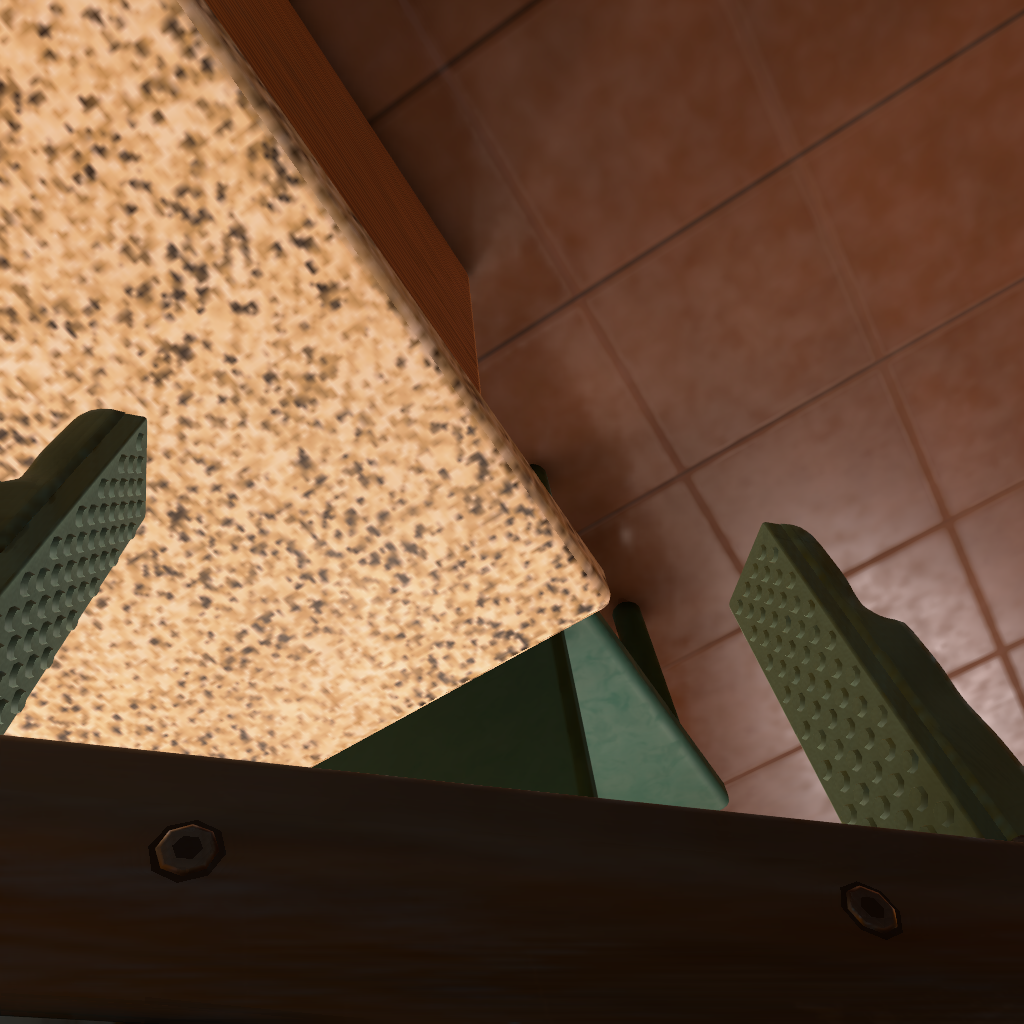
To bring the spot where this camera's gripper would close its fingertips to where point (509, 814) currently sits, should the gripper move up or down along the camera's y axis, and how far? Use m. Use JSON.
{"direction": "down", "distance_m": 0.022}

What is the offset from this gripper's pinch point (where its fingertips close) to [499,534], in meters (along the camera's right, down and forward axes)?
(0.001, 0.012, 0.341)

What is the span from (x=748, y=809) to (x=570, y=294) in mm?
1221

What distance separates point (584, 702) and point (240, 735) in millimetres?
574

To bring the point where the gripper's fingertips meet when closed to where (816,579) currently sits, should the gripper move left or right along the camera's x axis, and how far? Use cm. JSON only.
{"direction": "right", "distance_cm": 6.0}

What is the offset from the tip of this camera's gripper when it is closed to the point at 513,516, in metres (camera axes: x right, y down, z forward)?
(0.010, 0.001, 0.336)

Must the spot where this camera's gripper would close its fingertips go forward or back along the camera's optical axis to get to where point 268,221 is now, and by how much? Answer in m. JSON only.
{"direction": "forward", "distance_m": 0.247}

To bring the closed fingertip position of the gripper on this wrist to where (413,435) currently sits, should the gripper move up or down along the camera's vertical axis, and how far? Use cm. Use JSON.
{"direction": "up", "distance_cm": 4.4}

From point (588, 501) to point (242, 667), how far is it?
95.5 cm

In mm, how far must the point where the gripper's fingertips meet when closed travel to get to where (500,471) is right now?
322

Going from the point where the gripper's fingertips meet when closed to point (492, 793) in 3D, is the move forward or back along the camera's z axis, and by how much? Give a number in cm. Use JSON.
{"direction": "back", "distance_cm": 8.7}

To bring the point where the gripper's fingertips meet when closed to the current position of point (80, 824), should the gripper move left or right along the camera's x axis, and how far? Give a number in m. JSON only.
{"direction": "left", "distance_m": 0.020}

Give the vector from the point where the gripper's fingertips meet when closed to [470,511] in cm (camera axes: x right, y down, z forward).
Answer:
(-1.5, -0.1, 33.2)

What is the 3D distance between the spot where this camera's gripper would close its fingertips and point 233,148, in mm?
311

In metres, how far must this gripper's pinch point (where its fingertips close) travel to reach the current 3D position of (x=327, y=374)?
0.309

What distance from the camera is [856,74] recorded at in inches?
44.61

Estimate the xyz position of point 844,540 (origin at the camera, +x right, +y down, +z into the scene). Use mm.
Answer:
(603, 52, 1501)

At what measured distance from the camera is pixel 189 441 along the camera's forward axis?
45.1cm

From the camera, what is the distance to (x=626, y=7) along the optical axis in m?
1.076

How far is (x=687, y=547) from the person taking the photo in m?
1.485
